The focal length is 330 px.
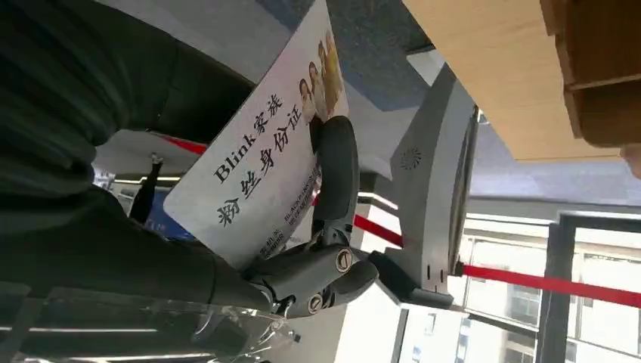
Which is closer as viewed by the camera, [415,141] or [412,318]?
[415,141]

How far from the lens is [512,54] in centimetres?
30.6

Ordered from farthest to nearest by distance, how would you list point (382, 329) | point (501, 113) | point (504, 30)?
point (382, 329) → point (501, 113) → point (504, 30)

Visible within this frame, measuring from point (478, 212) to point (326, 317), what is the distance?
184.2cm

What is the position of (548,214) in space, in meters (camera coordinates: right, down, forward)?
(2.045, 0.273, 2.914)

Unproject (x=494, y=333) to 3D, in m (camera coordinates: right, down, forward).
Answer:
(1.671, 1.442, 3.117)

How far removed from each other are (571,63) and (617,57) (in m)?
0.02

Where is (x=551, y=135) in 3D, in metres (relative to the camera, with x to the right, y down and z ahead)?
(0.300, -0.063, 0.421)

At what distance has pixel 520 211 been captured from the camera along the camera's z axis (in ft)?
10.05

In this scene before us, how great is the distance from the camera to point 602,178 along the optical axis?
2.20 m

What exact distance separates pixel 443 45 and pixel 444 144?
1034mm

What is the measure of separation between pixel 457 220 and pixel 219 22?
4.992ft

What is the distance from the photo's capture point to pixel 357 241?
337.7 centimetres

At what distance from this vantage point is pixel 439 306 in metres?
1.15

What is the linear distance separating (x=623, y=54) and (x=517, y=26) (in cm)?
15.8

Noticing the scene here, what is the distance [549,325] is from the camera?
2.70 meters

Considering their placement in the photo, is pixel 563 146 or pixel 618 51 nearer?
pixel 618 51

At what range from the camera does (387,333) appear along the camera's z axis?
3542 millimetres

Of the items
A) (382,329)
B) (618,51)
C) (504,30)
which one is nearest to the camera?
(618,51)

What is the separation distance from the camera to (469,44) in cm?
30.6

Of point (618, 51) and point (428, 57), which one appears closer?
point (618, 51)

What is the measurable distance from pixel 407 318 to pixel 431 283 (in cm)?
292.3

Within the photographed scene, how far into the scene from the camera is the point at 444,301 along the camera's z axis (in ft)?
3.90
